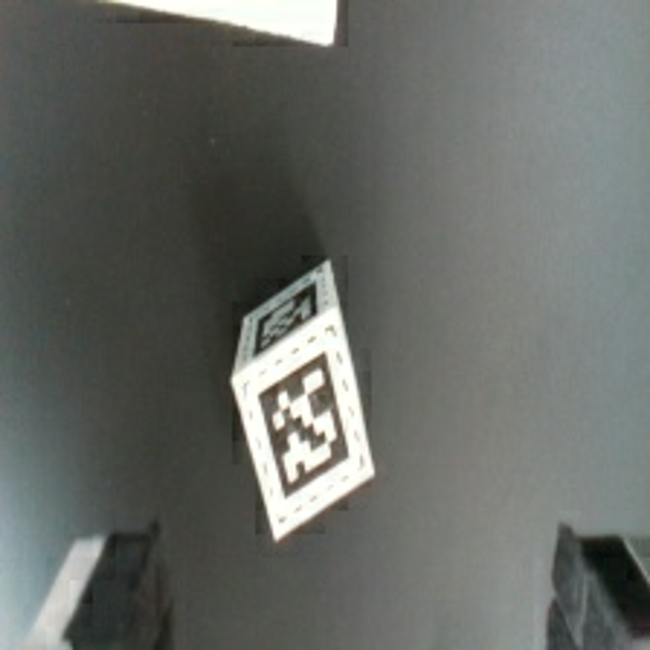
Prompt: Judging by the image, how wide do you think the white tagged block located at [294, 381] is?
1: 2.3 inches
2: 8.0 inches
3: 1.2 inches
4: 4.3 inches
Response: 3

